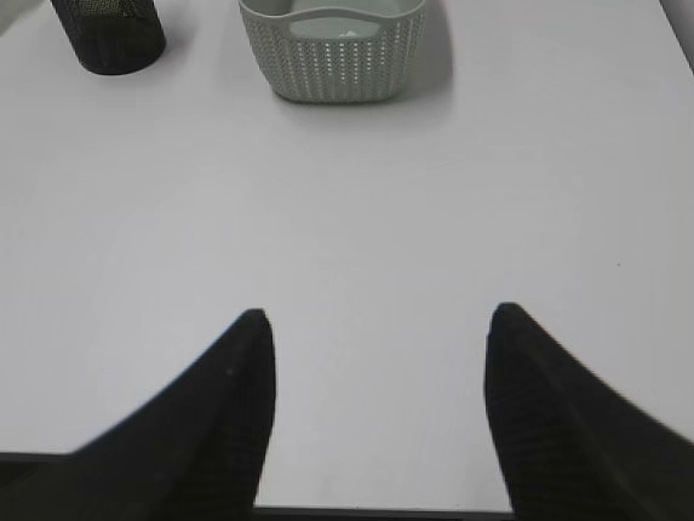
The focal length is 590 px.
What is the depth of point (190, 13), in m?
0.568
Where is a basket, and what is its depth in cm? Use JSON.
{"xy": [365, 17], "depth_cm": 43.3}
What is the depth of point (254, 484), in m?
0.105
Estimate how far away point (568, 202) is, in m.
0.426
